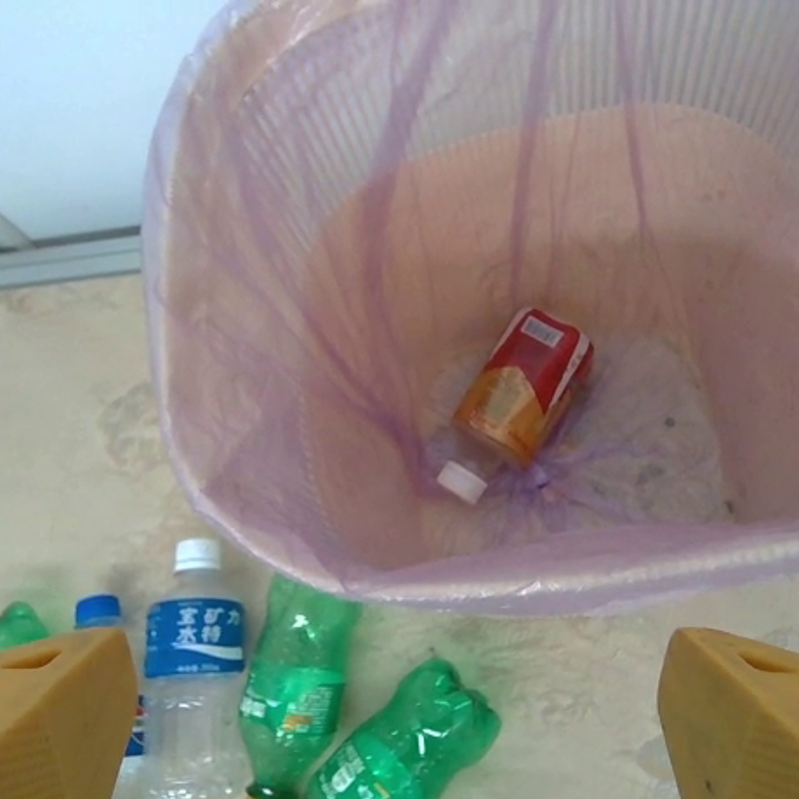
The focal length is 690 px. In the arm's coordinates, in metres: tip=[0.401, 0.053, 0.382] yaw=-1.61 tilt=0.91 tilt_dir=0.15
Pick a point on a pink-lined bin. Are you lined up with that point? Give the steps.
Pink-lined bin: pixel (535, 582)
Going straight down, the gripper lands at: (535, 708)
Error right in the picture ≈ 0.017 m
Error up in the picture ≈ 0.022 m
Picture right, in the arm's axes = (cos(yaw), sin(yaw)) = (cos(-1.61), sin(-1.61)) = (-0.039, -0.999)
Picture up, in the arm's axes = (-sin(yaw), cos(yaw)) = (0.999, -0.039)
Move = error right × picture right + error up × picture up = 0.017 × (-0.039, -0.999) + 0.022 × (0.999, -0.039) = (0.021, -0.018) m
New position = tip + move = (0.401, 0.053) + (0.021, -0.018) = (0.422, 0.035) m
Distance to move = √(0.021² + (-0.018)²) = 0.028 m
Lined up (within 0.02 m)? 0.028 ≥ 0.02, so no
